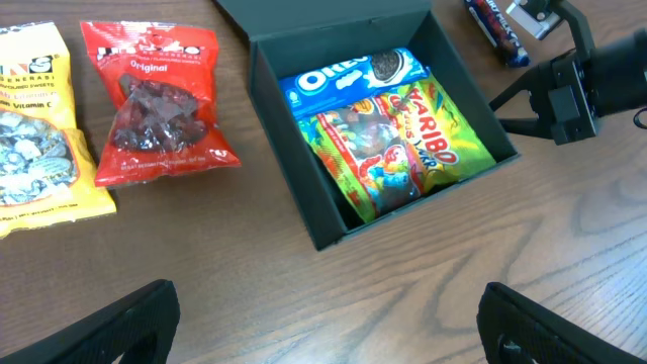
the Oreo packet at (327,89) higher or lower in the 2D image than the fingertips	higher
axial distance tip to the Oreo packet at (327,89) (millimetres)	262
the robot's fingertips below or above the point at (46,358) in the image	above
